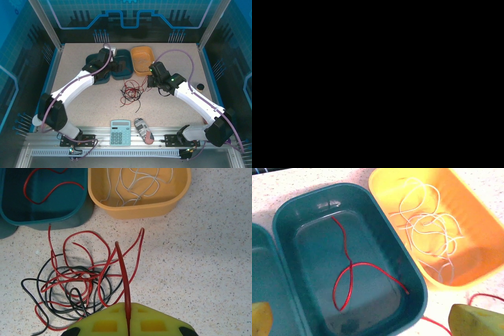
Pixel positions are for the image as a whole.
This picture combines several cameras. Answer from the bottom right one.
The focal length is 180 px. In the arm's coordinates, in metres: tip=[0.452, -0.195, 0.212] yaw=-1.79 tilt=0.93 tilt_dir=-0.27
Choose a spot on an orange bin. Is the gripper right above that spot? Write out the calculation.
Orange bin: at (481, 215)
Going straight down, the gripper lands at: (351, 326)
Gap right in the picture ≈ 0.217 m
Gap up in the picture ≈ 0.172 m
Picture right, in the arm's axes = (cos(yaw), sin(yaw)) = (cos(-1.79), sin(-1.79)) = (-0.217, -0.976)
Picture up, in the arm's axes = (-sin(yaw), cos(yaw)) = (0.976, -0.217)
Move = gap right × picture right + gap up × picture up = 0.217 × (-0.217, -0.976) + 0.172 × (0.976, -0.217) = (0.121, -0.249) m
Target = tip + move = (0.452, -0.195) + (0.121, -0.249) = (0.573, -0.444) m
Distance to move = √(0.121² + (-0.249)²) = 0.277 m
Lined up (within 0.02 m)? 0.277 ≥ 0.02, so no
